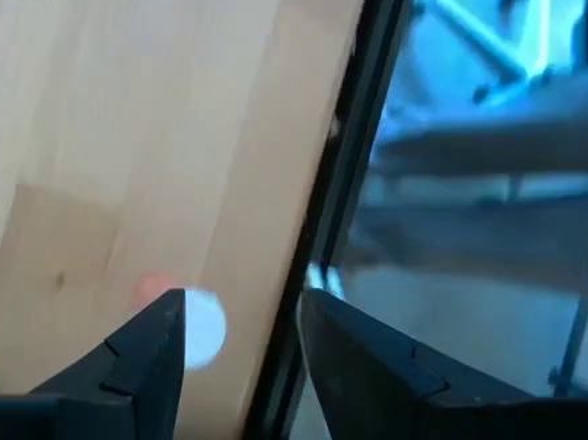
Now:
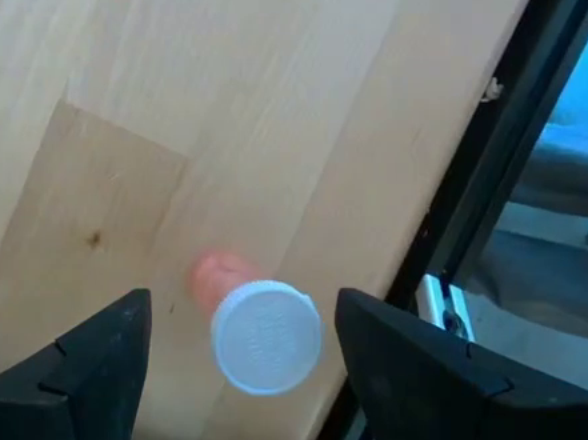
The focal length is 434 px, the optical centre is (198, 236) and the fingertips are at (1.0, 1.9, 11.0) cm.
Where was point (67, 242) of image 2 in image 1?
[39, 286]
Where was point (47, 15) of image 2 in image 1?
[1, 120]
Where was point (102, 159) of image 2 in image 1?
[56, 220]
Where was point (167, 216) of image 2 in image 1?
[112, 255]
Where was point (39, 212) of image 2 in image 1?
[14, 268]
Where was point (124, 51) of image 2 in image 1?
[62, 139]
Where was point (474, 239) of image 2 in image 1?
[338, 233]
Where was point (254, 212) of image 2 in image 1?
[175, 242]
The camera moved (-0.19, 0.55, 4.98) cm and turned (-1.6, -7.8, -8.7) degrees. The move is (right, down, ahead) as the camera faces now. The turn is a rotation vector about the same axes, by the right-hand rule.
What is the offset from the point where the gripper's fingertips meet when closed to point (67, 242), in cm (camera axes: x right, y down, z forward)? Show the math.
Match in image 1: (39, 286)
Lens distortion: small
Without the rotation = (39, 286) rotated by (1.6, 7.8, 8.7) degrees = (99, 253)
Disparity in x = 99 - 67 = 32 px
Pixels from centre = 99 - 198 = -99 px
Depth = (focal length × move right - pixels from centre × move ahead) / disparity = (434 × (-0.19) - (-99) × 4.98) / 32 = (-82.46 - (-493.02)) / 32 = 410.56 / 32 = 12.8 cm
Right of the camera = (x - centre x) × depth / focal length = (67 - 198) × 12.8 / 434 = -3.9 cm
Down from the camera = (y - centre y) × depth / focal length = (242 - 236) × 12.8 / 434 = 0.2 cm
Offset = (right, down, depth) - fingertips = (-3.9, 0.2, 12.8) - (1.0, 1.9, 11.0) = (-4.9, -1.7, 1.8) cm
Between the fingers? no
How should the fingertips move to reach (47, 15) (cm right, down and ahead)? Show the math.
Match in image 1: (1, 120)
Lens distortion: small
Without the rotation = (1, 120) rotated by (1.6, 7.8, 8.7) degrees = (86, 90)
Disparity in y = 90 - 15 = 75 px
Pixels from centre = 90 - 236 = -146 px
Depth = (focal length × move down - pixels from centre × move ahead) / disparity = (434 × 0.55 - (-146) × 4.98) / 75 = (238.7 - (-727.08)) / 75 = 965.78 / 75 = 12.9 cm
Right of the camera = (x - centre x) × depth / focal length = (47 - 198) × 12.9 / 434 = -4.5 cm
Down from the camera = (y - centre y) × depth / focal length = (15 - 236) × 12.9 / 434 = -6.6 cm
Offset = (right, down, depth) - fingertips = (-4.5, -6.6, 12.9) - (1.0, 1.9, 11.0) = (-5.5, -8.5, 1.9) cm
Between the fingers? no
